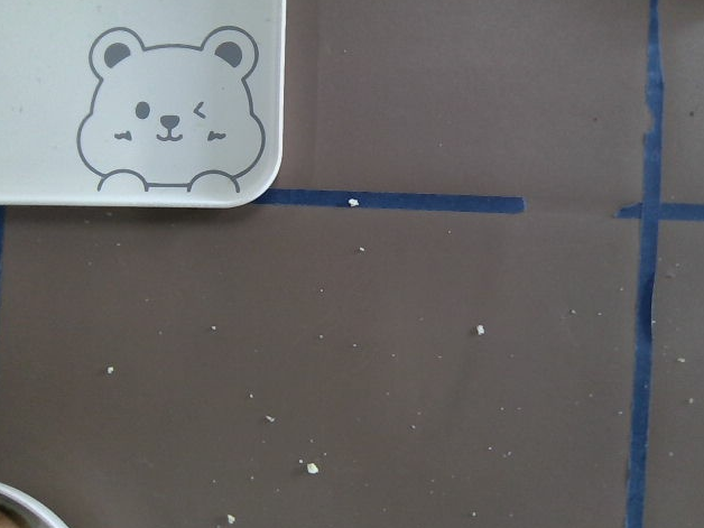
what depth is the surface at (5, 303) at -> about 323 millimeters
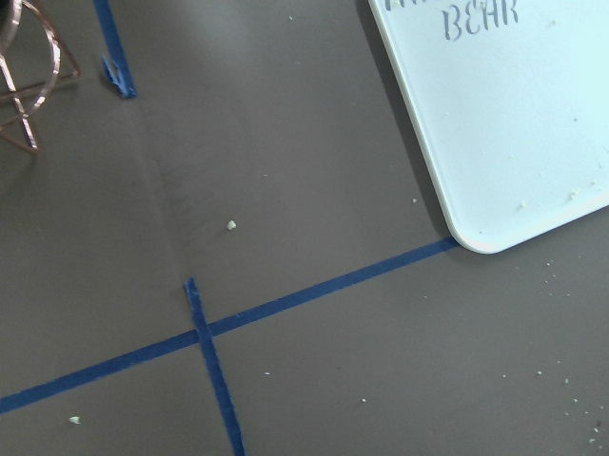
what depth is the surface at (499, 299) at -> about 366 millimeters
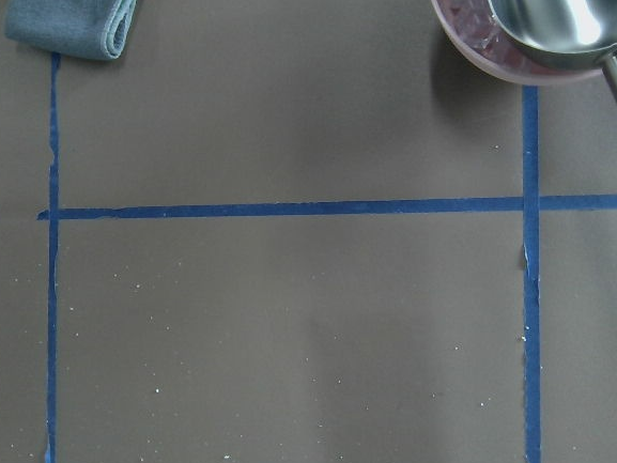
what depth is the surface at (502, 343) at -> about 349 millimeters
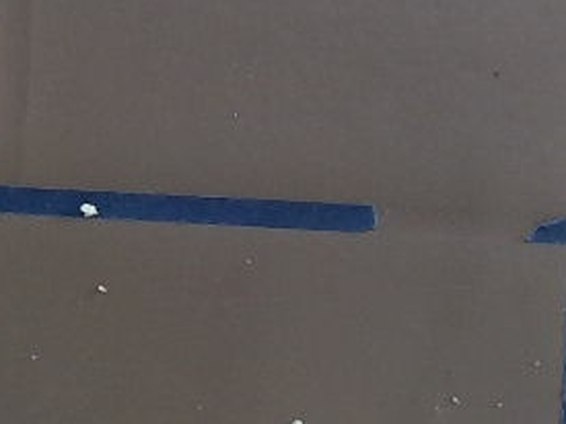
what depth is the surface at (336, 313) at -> about 332 millimeters
